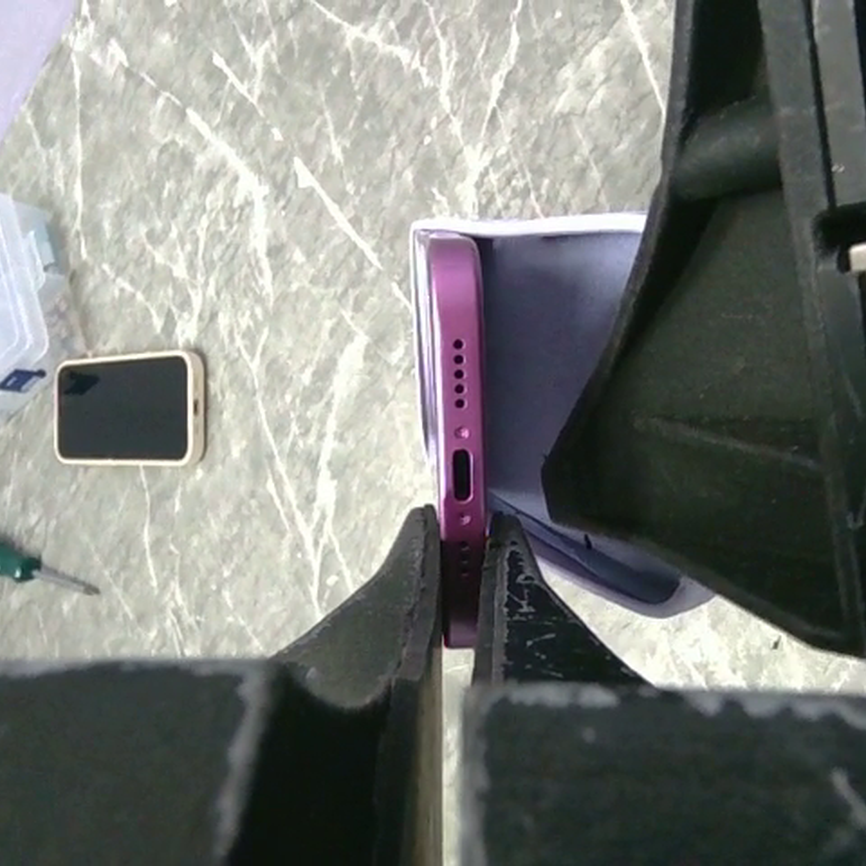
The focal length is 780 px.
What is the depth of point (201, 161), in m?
0.520
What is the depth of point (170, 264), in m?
0.533
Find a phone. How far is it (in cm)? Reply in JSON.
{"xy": [127, 396], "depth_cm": 53.6}
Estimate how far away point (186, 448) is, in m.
0.506
